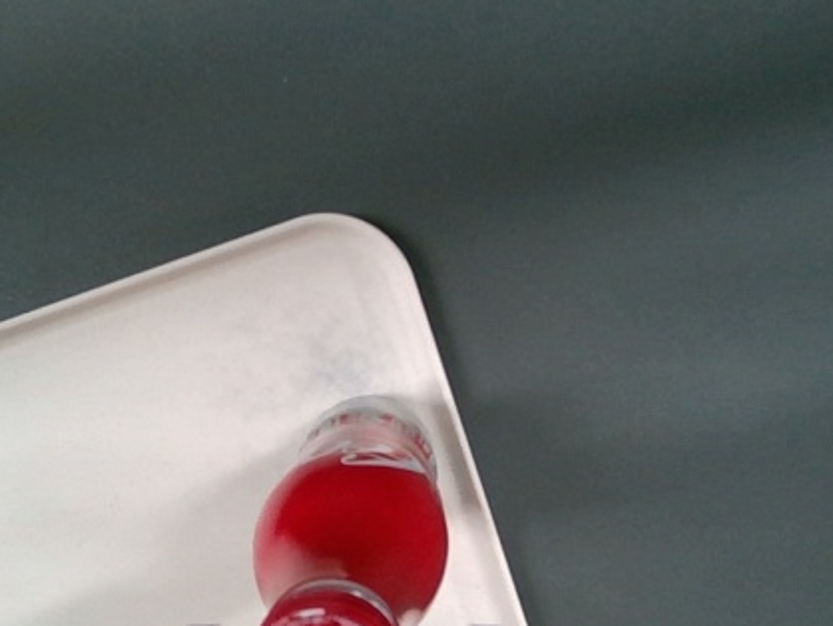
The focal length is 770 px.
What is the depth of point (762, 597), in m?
0.32
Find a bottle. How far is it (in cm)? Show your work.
Location: (353, 531)
Edges: (254, 554), (424, 609)
Size in the image = √((424 − 254)² + (609 − 554)²) = 179 px
Actual size ≈ 4.6 cm
Distance = focal length × actual size ÷ size in the image = 770 × 4.6 ÷ 179 = 19.8 cm
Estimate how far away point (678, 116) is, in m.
0.29
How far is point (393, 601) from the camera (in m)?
0.18
